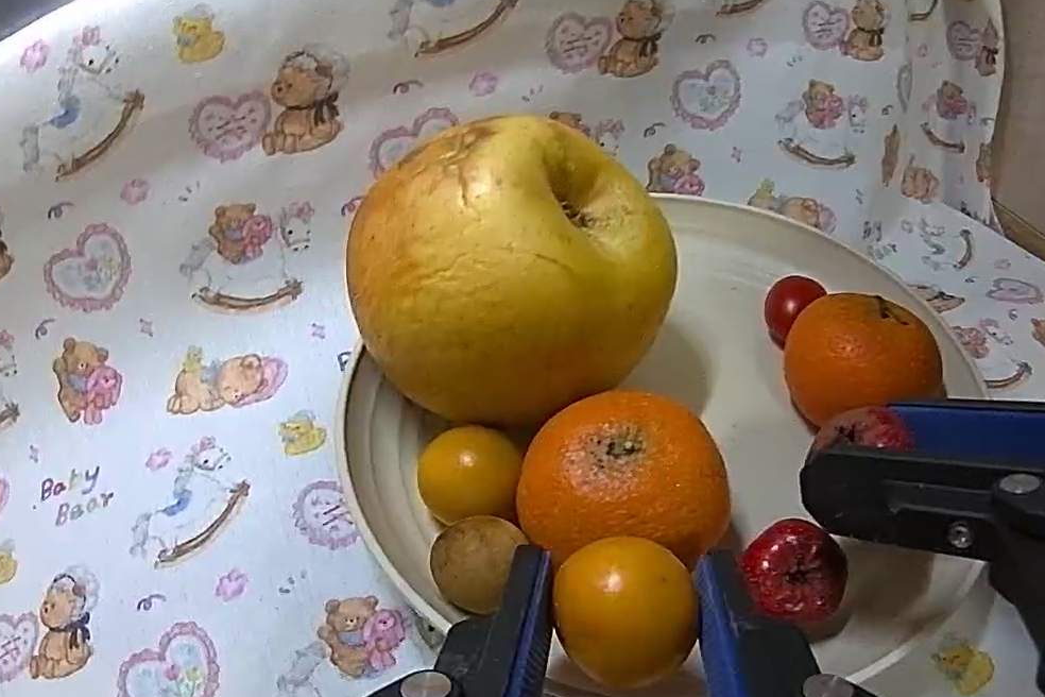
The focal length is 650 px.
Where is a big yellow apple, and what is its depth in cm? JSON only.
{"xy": [511, 260], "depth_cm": 14.0}
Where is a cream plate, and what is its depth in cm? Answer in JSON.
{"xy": [712, 356], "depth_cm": 22.0}
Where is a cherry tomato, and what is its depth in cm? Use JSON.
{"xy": [788, 294], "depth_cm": 22.0}
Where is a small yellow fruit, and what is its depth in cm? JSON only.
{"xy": [469, 466], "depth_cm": 15.7}
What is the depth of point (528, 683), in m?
0.085
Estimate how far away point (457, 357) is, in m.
0.149
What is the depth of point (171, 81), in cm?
15.1
